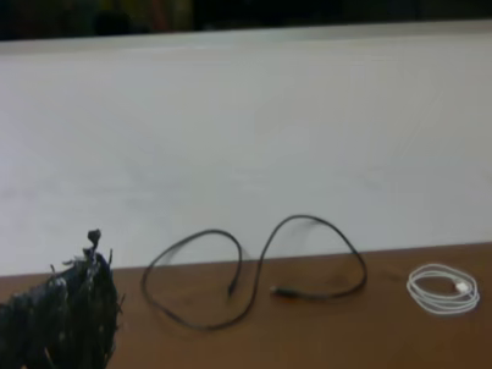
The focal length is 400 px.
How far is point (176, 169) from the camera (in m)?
0.63
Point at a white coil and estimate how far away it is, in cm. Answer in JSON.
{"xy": [457, 303], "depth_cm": 53.6}
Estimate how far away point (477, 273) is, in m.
0.60
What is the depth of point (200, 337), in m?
0.50
